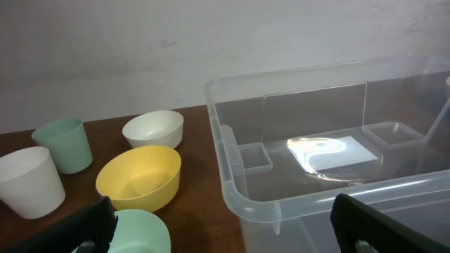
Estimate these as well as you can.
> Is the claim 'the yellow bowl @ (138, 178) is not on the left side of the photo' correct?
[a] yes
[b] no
[b] no
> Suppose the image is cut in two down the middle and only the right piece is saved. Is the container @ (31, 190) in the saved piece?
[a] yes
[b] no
[b] no
